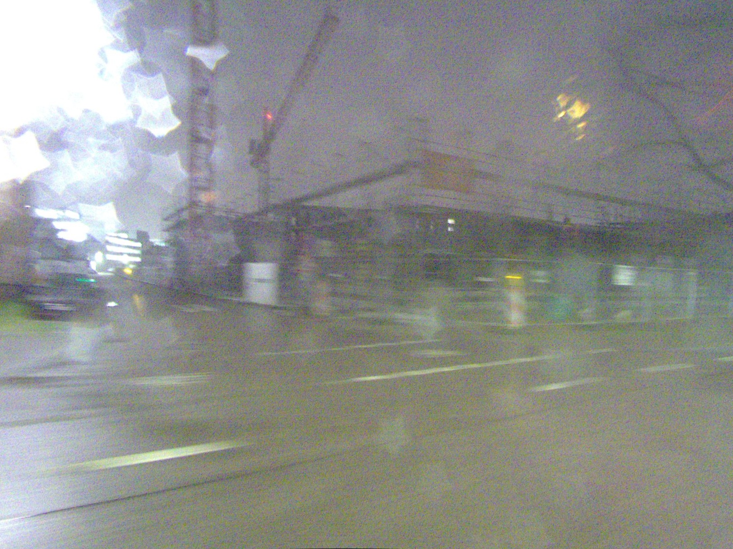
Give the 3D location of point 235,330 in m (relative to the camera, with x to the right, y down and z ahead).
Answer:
(-3.43, 1.40, 11.66)

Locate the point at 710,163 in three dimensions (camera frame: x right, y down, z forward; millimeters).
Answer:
(13130, -4074, 17864)

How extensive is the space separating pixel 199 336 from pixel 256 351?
252cm

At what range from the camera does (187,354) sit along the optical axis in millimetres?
8466

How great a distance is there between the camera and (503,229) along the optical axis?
87.9ft

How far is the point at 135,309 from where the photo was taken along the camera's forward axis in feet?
56.6

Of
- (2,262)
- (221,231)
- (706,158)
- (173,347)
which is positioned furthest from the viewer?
(221,231)

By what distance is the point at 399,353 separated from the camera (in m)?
8.84

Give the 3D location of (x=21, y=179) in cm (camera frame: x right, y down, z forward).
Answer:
(-1600, -424, 2026)

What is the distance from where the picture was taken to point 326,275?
49.3 feet

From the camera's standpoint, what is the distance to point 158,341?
31.8 ft

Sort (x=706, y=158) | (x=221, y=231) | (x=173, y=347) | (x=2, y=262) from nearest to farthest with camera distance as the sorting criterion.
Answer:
(x=173, y=347), (x=2, y=262), (x=706, y=158), (x=221, y=231)

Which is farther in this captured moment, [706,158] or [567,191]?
[567,191]

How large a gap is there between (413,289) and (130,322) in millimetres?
13246

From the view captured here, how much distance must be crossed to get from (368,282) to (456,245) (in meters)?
5.22

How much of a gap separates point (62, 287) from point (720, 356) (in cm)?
1745

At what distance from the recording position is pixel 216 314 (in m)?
15.8

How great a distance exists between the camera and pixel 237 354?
8.57 metres

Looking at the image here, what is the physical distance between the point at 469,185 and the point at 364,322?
39.8 feet

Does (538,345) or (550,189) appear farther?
(550,189)

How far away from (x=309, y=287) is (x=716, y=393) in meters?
11.0

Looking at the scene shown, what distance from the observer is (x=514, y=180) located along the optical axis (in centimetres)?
2583

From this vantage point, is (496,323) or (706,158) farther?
(706,158)
